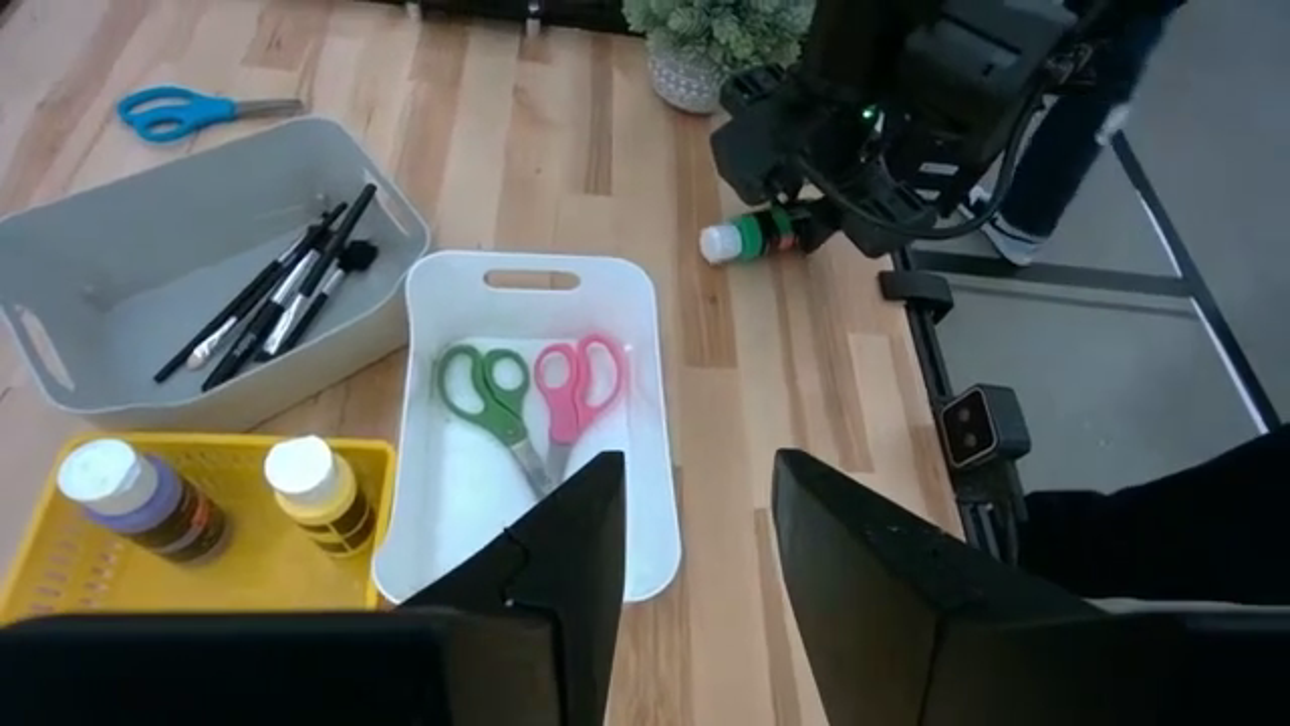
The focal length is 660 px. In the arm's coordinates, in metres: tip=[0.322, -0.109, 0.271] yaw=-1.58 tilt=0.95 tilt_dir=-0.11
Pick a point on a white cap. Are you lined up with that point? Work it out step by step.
White cap: pixel (315, 491)
Where the gripper would land if lowered straight down: (594, 703)
Offset right in the image ≈ -0.130 m
Offset up in the image ≈ 0.066 m
Image right, in the arm's axes = (cos(yaw), sin(yaw)) = (cos(-1.58), sin(-1.58)) = (-0.009, -1.000)
Image up, in the arm's axes = (-sin(yaw), cos(yaw)) = (1.000, -0.009)
Move = offset right × image right + offset up × image up = -0.130 × (-0.009, -1.000) + 0.066 × (1.000, -0.009) = (0.067, 0.129) m
Target = tip + move = (0.322, -0.109) + (0.067, 0.129) = (0.389, 0.020) m
Distance to move = √(0.067² + 0.129²) = 0.145 m
Lined up (within 0.02 m)? 0.145 ≥ 0.02, so no
